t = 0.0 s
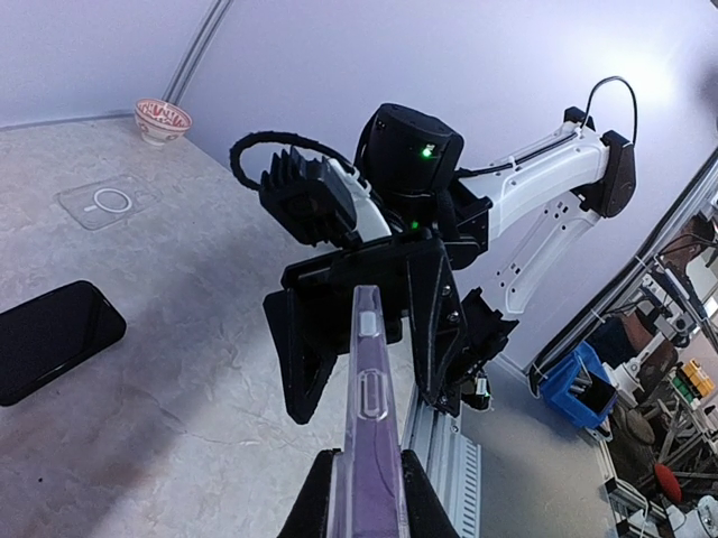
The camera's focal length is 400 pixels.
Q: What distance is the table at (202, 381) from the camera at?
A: 34.5 centimeters
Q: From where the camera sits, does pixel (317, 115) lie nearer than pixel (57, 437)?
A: No
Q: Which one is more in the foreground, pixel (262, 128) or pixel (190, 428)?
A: Pixel (190, 428)
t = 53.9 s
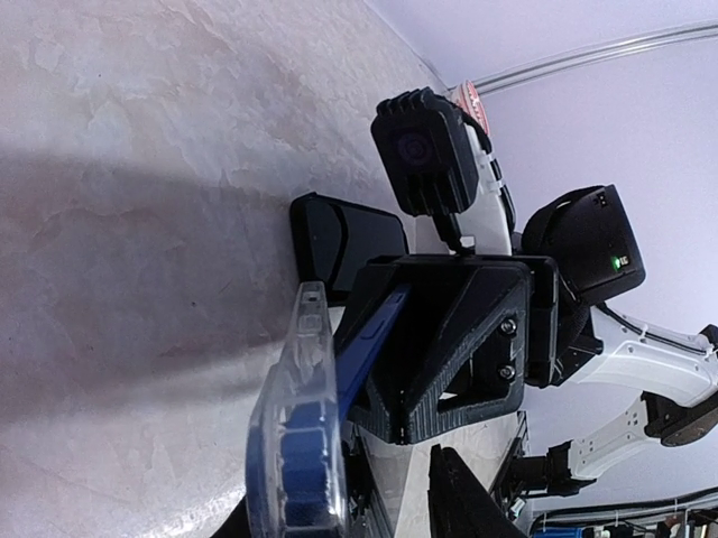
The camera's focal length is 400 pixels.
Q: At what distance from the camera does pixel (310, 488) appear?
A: 5.8 centimeters
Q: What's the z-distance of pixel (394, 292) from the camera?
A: 15.8 centimeters
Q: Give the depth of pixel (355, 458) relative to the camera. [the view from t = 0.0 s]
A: 7.3 centimeters
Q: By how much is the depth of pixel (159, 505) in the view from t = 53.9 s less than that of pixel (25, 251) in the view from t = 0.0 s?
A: 17.0 centimeters
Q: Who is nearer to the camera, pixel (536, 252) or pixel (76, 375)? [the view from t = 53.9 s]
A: Pixel (76, 375)
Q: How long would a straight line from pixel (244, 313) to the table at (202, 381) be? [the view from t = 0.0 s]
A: 12.7 centimeters
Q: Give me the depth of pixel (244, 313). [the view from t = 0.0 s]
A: 45.9 centimeters
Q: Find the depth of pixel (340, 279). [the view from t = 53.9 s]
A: 26.8 centimeters
